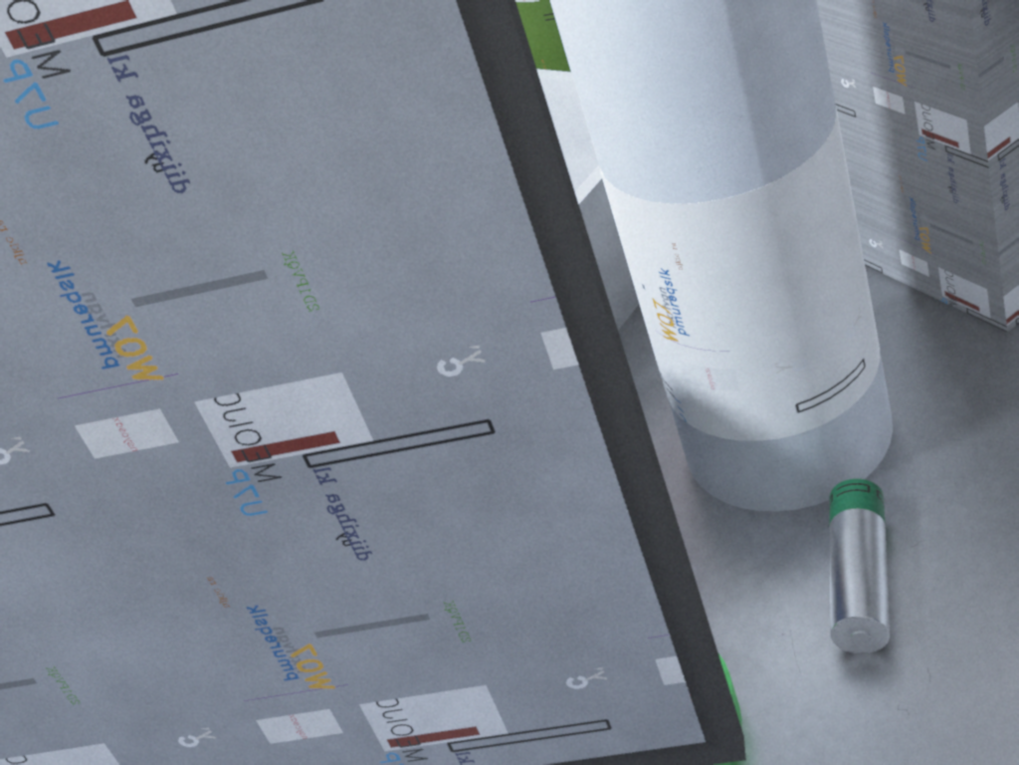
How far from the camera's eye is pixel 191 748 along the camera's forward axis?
0.439 m

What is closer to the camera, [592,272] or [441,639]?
[592,272]

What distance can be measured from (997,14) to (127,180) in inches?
15.61

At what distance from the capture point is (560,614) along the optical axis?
397 millimetres

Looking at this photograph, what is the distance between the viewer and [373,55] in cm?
29.8

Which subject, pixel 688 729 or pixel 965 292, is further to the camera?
pixel 965 292

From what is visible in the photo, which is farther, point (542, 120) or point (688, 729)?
point (688, 729)

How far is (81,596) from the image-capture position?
40.0cm

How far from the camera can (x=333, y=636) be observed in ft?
1.331

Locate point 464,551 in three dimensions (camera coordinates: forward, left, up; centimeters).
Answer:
(38.4, 1.1, -4.0)

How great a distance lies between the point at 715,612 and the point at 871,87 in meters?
0.229

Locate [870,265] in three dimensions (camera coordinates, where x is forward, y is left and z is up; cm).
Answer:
(74.7, -16.8, 5.5)

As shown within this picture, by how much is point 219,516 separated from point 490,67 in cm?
13.7

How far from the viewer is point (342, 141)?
310mm

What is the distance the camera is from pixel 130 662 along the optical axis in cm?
41.6

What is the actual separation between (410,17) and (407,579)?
0.496 ft

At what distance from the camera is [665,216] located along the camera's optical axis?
56.4 cm

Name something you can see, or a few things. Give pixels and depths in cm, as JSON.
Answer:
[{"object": "battery", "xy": [858, 567], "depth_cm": 58.8}]
